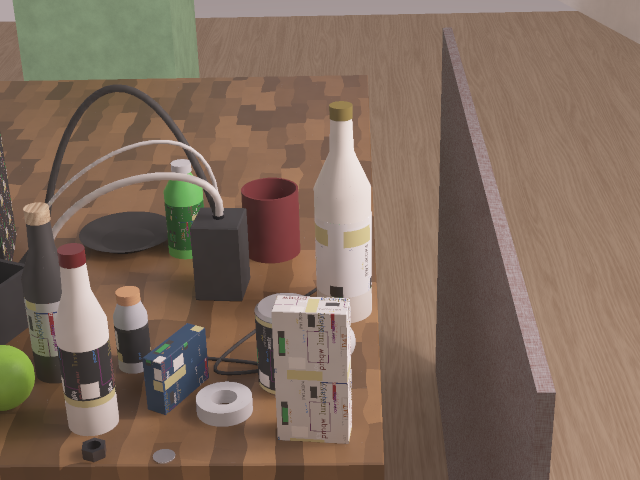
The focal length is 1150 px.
Question: How far away from the viewer does the spot at pixel column 578, row 120 sit? (in feet) Digits only.
Answer: 14.6

Question: Measure the straight-line distance from the box at column 175, row 368 to the nut at column 94, row 449. (in feet) Digits only.
Answer: 0.5

Question: what's the real distance the spot at pixel column 596, row 406 to the plate at column 125, row 232
(in feet) Digits only.
Answer: 4.5

Question: Is the box at column 175, row 368 less than 9.2 feet away from where the picture was taken? Reply YES or NO.
Answer: YES

Question: camera to the plate at column 125, row 232 distance pls
(in feet) Digits only.
Answer: 6.1

Question: Camera distance of the spot at pixel column 219, row 276? (in feet) Digits only.
Answer: 5.3

Question: Find the depth of the nut at column 94, row 449. (in feet) Digits only.
Answer: 4.3

Question: which is deeper the spot at pixel column 596, row 406 or the spot at pixel column 353, row 322
Answer: spot at pixel column 596, row 406

